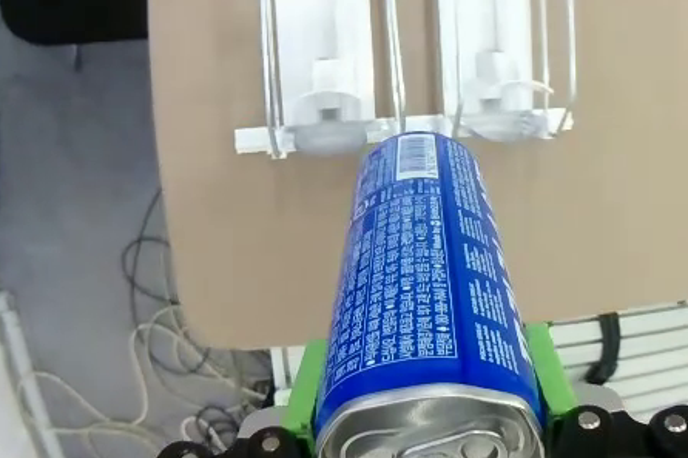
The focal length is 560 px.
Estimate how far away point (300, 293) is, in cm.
42.0
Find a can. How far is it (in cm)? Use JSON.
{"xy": [428, 418], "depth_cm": 10.4}
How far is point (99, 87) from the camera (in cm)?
117.0
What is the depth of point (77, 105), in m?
1.170
